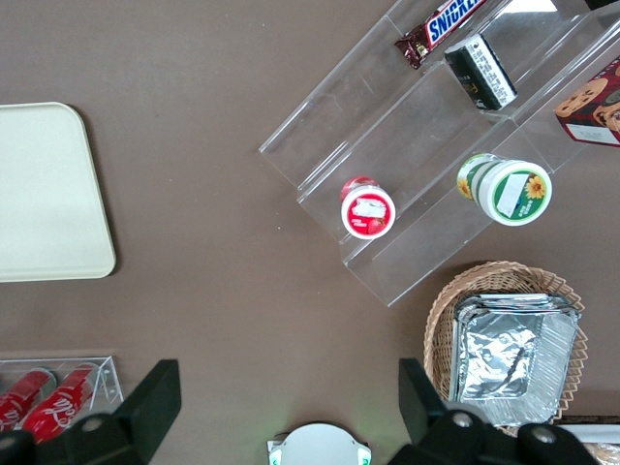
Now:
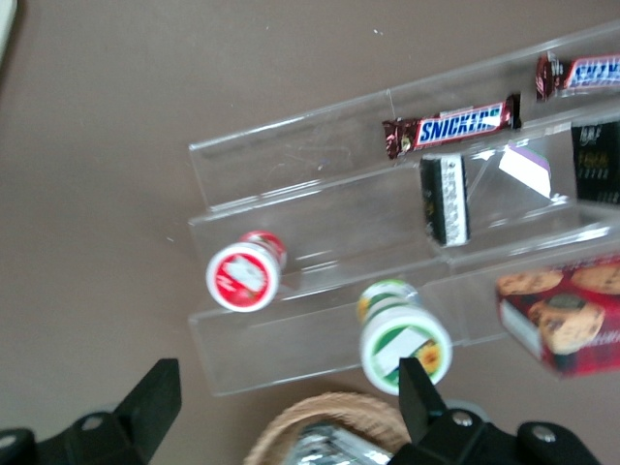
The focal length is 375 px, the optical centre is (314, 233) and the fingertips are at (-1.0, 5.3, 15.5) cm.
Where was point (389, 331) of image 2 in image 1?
[498, 185]
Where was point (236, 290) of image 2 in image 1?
[369, 223]
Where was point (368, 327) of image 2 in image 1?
[480, 194]
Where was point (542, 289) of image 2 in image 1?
[595, 94]
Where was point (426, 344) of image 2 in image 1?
[528, 179]
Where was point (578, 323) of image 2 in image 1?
out of view
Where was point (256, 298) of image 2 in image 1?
[385, 221]
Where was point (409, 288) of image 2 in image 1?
[490, 154]
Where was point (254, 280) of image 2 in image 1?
[378, 209]
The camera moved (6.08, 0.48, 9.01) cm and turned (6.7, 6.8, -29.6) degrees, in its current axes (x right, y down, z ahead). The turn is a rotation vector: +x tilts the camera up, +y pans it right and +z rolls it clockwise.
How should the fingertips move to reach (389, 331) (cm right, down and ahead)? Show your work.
In image 1: (498, 185)
Lens distortion: small
Without the rotation = (498, 185) rotated by (-6.7, -6.8, 29.6) degrees = (437, 310)
Shift in x = 437 - 389 = 48 px
Pixels from centre = 437 - 314 = 123 px
Depth = (focal length * move right - pixels from centre * move ahead) / shift = (375 * 6.08 - 123 * 9.01) / 48 = (2280 - 1108.23) / 48 = 1171.77 / 48 = 24.4 cm
Right of the camera = (x - centre x) * depth / focal length = (389 - 314) * 24.4 / 375 = 4.9 cm
Down from the camera = (y - centre y) * depth / focal length = (331 - 233) * 24.4 / 375 = 6.4 cm
From the fingertips = (right, down, depth) - fingertips = (4.9, 6.4, 24.4) - (-1.0, 5.3, 15.5) = (5.9, 1.1, 8.9) cm
If I closed now, would that point be between the fingertips? no
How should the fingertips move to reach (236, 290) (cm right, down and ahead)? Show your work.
In image 1: (369, 223)
Lens distortion: small
Without the rotation = (369, 223) rotated by (-6.7, -6.8, 29.6) degrees = (313, 282)
Shift in x = 313 - 236 = 77 px
Pixels from centre = 313 - 314 = -1 px
Depth = (focal length * move right - pixels from centre * move ahead) / shift = (375 * 6.08 - (-1) * 9.01) / 77 = (2280 - (-9.01)) / 77 = 2289.01 / 77 = 29.7 cm
Right of the camera = (x - centre x) * depth / focal length = (236 - 314) * 29.7 / 375 = -6.2 cm
Down from the camera = (y - centre y) * depth / focal length = (290 - 233) * 29.7 / 375 = 4.5 cm
From the fingertips = (right, down, depth) - fingertips = (-6.2, 4.5, 29.7) - (-1.0, 5.3, 15.5) = (-5.2, -0.8, 14.2) cm
If I closed now, would that point be between the fingertips? no
